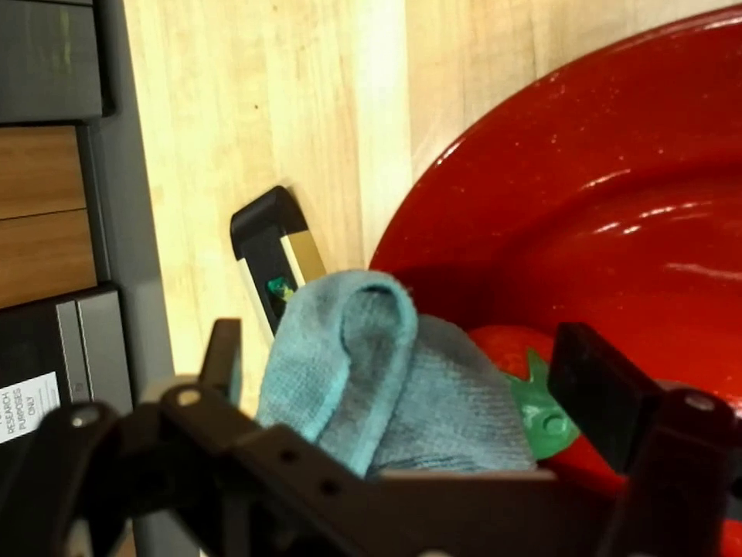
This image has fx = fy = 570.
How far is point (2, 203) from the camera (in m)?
2.146
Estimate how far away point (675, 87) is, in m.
0.152
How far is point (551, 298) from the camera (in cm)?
19.9
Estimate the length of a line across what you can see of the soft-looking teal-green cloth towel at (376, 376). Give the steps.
Actual size ≈ 8.9 cm
Edge pixels: (280, 326), (531, 457)
Size in the image = √((531 − 280)² + (457 − 326)²) = 283 px
